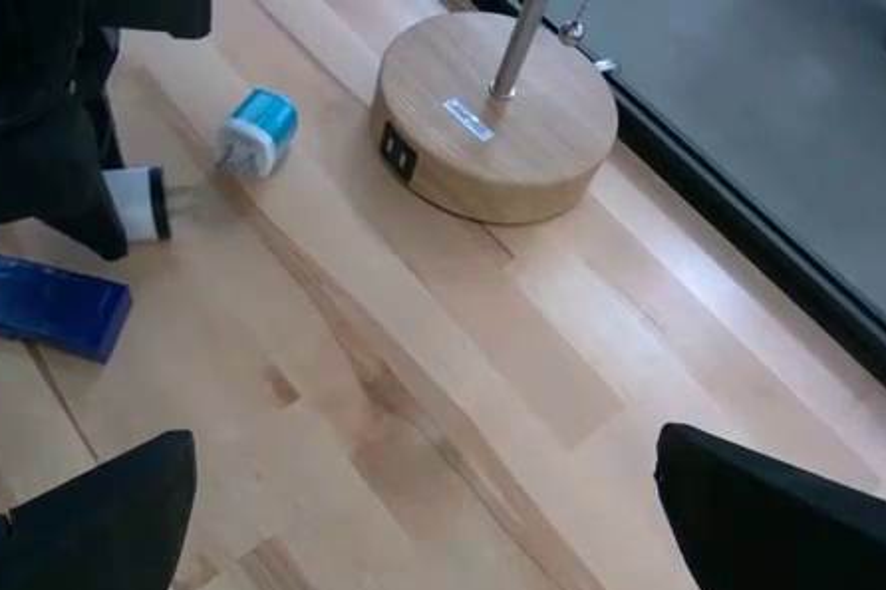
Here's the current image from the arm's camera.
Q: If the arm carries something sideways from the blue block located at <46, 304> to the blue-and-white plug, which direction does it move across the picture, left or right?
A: Right.
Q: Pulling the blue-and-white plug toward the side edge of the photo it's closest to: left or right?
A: Left.
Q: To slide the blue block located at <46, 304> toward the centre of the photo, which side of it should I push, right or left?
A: Left.
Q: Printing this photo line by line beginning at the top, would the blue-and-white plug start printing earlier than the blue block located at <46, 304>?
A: Yes.
